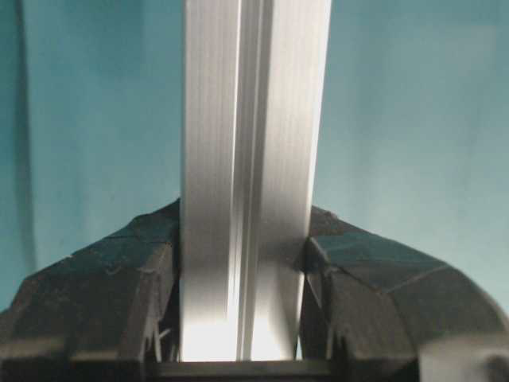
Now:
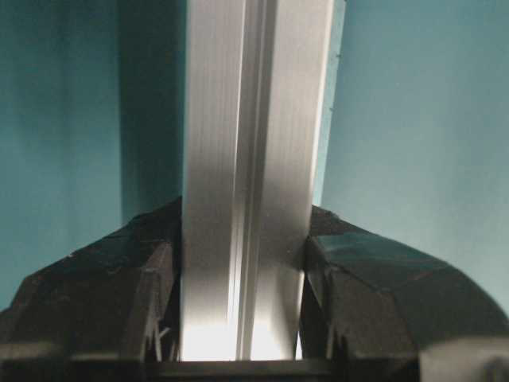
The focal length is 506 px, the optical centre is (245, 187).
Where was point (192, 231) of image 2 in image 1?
moved
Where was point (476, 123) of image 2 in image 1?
[374, 65]
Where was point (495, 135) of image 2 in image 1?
[384, 72]
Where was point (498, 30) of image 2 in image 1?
[381, 15]
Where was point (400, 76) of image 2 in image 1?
[331, 39]
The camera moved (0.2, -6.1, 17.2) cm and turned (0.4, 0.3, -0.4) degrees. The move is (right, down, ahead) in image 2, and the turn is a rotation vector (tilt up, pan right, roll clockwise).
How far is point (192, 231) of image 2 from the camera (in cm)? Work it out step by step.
Same point in image 1: it moved, so can't triangulate
Depth by eye ≈ 11.6 cm
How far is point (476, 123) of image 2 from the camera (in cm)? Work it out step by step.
Same point in image 1: (374, 65)
Lens distortion: small
With the camera's turn undone = (374, 65) rotated by (-0.4, -0.3, 0.4) degrees = (372, 70)
Shift in x = 372 − 476 = -104 px
Pixels from centre = 372 − 245 = 127 px
Depth = (focal length × move right − pixels from centre × move ahead) ÷ shift = (506 × 0.2 − 127 × 17.2) ÷ (-104) = (101.2 − 2184.4) ÷ (-104) = -2083.2 ÷ (-104) = 20.0 cm
